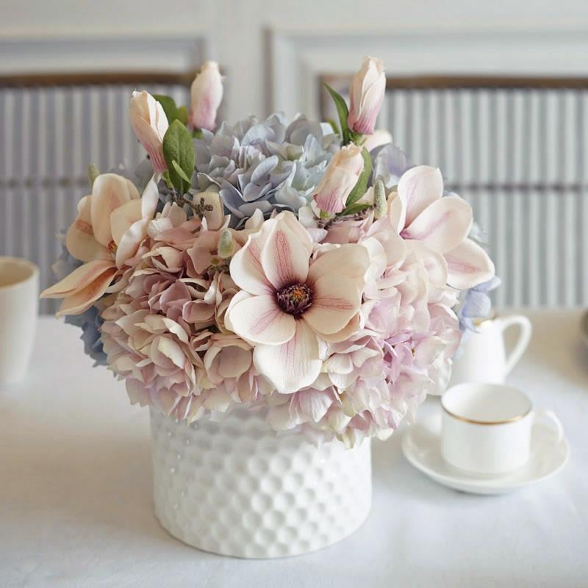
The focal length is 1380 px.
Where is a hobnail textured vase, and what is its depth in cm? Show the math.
Pixel: (256, 486)
Edges: (153, 472), (369, 501)
Apparent span = sqrt((369 - 153)^2 + (501 - 472)^2) = 218 px
Physical span ≈ 17.1 cm
Distance from the camera = focal length * physical span / apparent span = 1380 * 17.1 / 218 = 108.2 cm
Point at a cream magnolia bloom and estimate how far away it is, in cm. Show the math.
Pixel: (292, 300)
Edges: (281, 391), (301, 225)
Apparent span = sqrt((301 - 281)^2 + (391 - 225)^2) = 167 px
Physical span ≈ 11.9 cm
Distance from the camera = focal length * physical span / apparent span = 1380 * 11.9 / 167 = 98.3 cm
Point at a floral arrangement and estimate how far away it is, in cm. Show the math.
Pixel: (273, 267)
Edges: (67, 237), (483, 296)
Apparent span = sqrt((483 - 67)^2 + (296 - 237)^2) = 420 px
Physical span ≈ 30.9 cm
Distance from the camera = focal length * physical span / apparent span = 1380 * 30.9 / 420 = 101.5 cm
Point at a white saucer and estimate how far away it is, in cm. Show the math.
Pixel: (481, 484)
Edges: (405, 455), (564, 465)
Apparent span = sqrt((564 - 405)^2 + (465 - 455)^2) = 159 px
Physical span ≈ 14.1 cm
Distance from the camera = focal length * physical span / apparent span = 1380 * 14.1 / 159 = 122.4 cm
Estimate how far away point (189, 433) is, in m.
1.08
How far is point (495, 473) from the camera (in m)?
1.19
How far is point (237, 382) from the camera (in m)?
1.00
